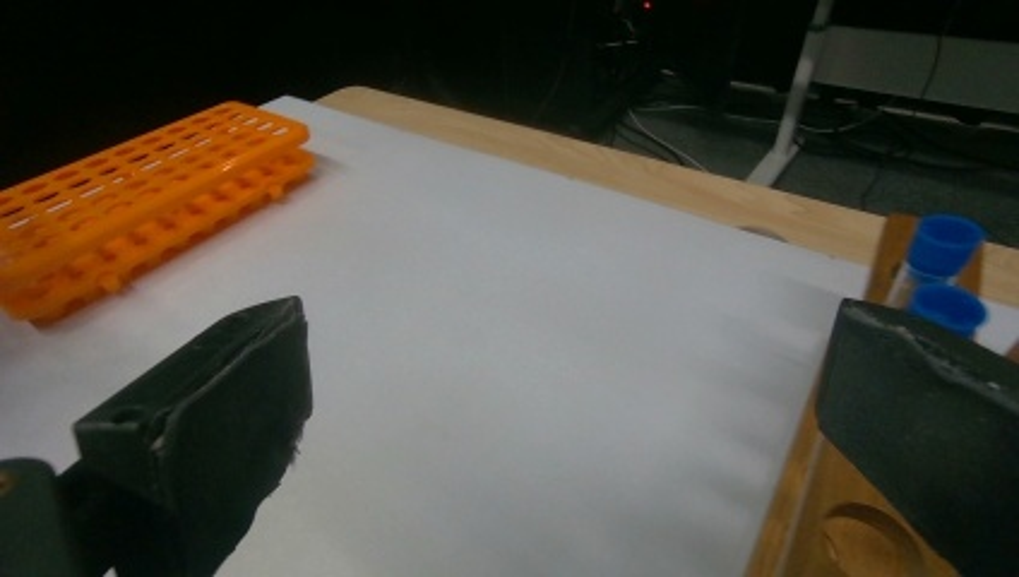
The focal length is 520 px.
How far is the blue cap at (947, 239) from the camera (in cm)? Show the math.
Actual span ≈ 2.0 cm
Edges: (934, 274), (957, 216)
Span in pixels = √((957 - 934)² + (274 - 216)²) = 62 px
Distance = focal length · actual span / span in pixels = 520 · 2.0 / 62 = 16.8 cm
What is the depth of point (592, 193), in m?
0.418
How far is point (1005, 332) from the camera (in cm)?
28.4
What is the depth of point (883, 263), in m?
0.213
